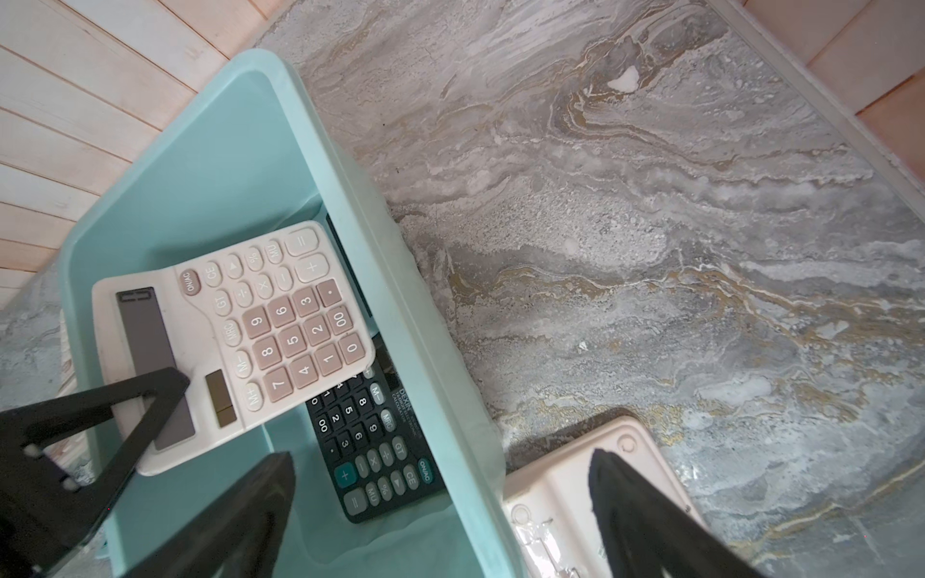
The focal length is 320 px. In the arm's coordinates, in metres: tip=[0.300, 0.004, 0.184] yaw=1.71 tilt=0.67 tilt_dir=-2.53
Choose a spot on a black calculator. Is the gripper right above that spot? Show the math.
Black calculator: pixel (370, 435)
Spot straight below the gripper: (520, 381)
Gap right in the image: about -0.118 m
Gap up in the image: about -0.044 m
Image right, in the arm's axes = (cos(yaw), sin(yaw)) = (cos(1.71), sin(1.71)) = (-0.139, 0.990)
Image up, in the arm's axes = (-sin(yaw), cos(yaw)) = (-0.990, -0.139)
Move = gap right * image right + gap up * image up = -0.118 * (-0.139, 0.990) + (-0.044) * (-0.990, -0.139) = (0.060, -0.111) m
Goal = tip + move = (0.300, 0.004) + (0.060, -0.111) = (0.360, -0.107) m
Distance to move = sqrt(0.060^2 + (-0.111)^2) = 0.126 m
Lined up (within 0.02 m)? 0.126 >= 0.02, so no
